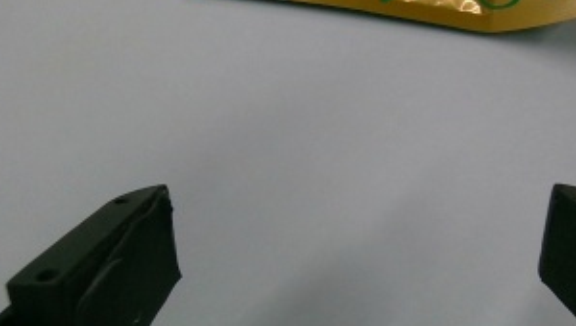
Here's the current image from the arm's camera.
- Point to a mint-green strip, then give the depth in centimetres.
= Can't see any mint-green strip.
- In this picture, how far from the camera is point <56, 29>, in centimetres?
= 23.5
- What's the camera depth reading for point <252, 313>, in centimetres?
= 14.2
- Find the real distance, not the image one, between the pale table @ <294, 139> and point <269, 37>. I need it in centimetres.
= 6.7
